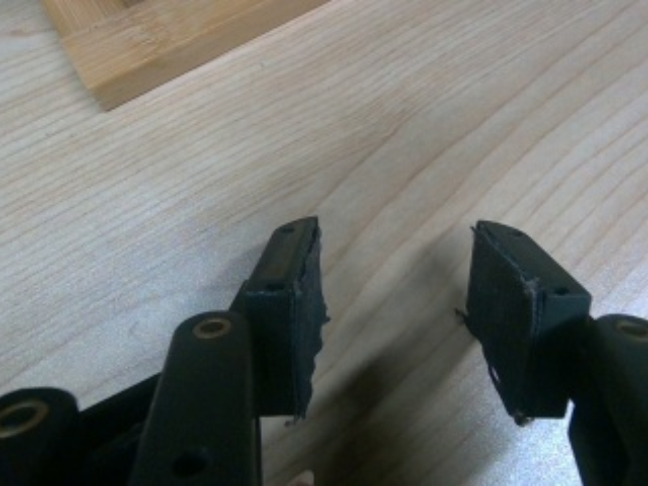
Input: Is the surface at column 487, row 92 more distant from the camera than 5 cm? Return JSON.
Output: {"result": true}
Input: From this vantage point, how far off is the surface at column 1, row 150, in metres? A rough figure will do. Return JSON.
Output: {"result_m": 0.13}
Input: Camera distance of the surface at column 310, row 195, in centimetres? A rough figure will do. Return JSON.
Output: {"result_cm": 12}
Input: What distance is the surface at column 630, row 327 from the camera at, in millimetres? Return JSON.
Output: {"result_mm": 64}
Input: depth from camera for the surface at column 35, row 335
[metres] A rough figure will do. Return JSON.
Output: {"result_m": 0.11}
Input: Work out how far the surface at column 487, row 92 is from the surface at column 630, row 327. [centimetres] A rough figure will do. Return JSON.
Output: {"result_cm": 9}
